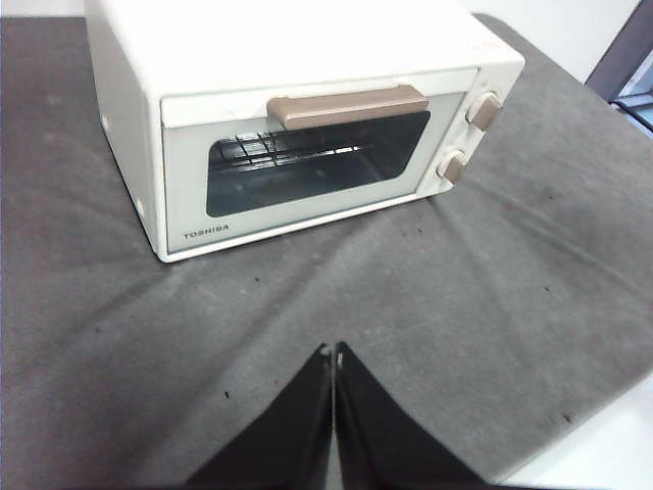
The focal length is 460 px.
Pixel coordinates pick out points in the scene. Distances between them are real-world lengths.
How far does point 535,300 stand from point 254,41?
409 millimetres

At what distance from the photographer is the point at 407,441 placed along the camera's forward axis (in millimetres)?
75

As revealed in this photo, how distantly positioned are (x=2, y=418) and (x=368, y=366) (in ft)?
0.936

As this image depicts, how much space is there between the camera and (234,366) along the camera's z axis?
39.4 centimetres

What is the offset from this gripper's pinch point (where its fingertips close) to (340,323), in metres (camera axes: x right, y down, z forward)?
(0.005, 0.046, 0.327)

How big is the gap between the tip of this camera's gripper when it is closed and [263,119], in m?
0.267

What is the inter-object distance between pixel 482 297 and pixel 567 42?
47.84 inches

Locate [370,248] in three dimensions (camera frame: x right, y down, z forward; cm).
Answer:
(4.1, 0.3, 52.3)

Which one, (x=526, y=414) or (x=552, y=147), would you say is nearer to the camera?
(x=526, y=414)

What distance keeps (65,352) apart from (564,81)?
0.992 m

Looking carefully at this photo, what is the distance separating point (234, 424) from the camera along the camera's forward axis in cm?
36.6

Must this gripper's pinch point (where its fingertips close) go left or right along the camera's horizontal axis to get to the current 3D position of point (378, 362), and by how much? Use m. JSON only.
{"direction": "right", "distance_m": 0.040}

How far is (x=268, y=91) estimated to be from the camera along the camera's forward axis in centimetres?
33.7

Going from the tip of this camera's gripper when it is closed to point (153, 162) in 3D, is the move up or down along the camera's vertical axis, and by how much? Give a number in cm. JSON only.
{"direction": "up", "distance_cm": 8.9}

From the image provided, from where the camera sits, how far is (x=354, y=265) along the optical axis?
501 mm

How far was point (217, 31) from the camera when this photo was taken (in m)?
0.349

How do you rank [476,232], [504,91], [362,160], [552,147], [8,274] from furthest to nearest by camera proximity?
[552,147]
[476,232]
[362,160]
[504,91]
[8,274]

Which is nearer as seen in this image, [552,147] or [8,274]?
[8,274]

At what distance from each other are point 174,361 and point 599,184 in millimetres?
680

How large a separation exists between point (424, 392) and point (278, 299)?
16.2 centimetres

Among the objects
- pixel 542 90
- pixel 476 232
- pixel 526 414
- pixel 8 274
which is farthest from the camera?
pixel 542 90

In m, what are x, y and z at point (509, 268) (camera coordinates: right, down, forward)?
(0.212, 0.028, 0.561)

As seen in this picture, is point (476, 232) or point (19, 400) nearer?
point (19, 400)

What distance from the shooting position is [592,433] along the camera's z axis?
1.459ft

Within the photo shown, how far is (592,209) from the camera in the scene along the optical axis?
26.92 inches

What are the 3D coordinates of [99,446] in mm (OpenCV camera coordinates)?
(-168, 144, 333)

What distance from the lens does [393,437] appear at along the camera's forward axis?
0.076 m
